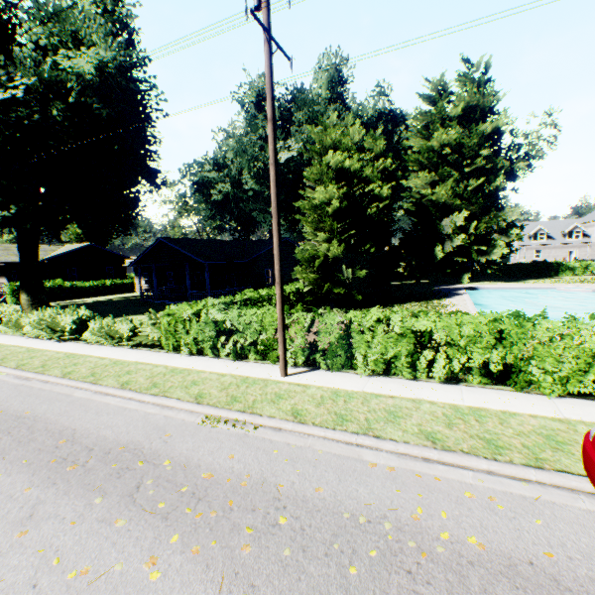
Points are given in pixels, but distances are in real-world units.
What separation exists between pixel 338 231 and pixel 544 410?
1646cm

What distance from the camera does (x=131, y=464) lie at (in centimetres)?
549

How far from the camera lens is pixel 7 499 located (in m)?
4.78

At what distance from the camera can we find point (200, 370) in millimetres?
9887

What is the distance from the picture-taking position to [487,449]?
17.3 ft

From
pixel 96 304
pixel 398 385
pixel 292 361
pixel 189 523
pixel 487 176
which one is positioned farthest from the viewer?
pixel 487 176

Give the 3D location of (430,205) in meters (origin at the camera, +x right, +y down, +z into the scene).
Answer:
(15.28, -10.52, 36.20)

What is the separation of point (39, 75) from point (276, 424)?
21.5 meters

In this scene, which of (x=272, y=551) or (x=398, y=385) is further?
(x=398, y=385)

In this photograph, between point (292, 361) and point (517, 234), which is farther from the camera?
point (517, 234)

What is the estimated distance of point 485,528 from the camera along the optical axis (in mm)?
3903

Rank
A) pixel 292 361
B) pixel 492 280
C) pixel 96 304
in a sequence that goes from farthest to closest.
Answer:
pixel 492 280 > pixel 96 304 > pixel 292 361

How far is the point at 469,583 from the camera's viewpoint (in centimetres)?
325

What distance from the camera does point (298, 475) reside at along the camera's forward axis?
502 centimetres

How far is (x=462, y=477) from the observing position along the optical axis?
481cm

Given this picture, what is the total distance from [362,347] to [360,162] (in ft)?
63.3

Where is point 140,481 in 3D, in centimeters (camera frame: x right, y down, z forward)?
(-249, 291, 505)

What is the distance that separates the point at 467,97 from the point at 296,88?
19.6 m

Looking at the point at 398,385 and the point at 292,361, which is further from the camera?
the point at 292,361

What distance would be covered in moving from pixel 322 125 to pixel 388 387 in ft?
59.1

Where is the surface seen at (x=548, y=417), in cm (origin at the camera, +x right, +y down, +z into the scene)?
(492, 236, 617)

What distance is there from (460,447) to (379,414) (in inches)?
65.4

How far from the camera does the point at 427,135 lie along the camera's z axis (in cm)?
3636
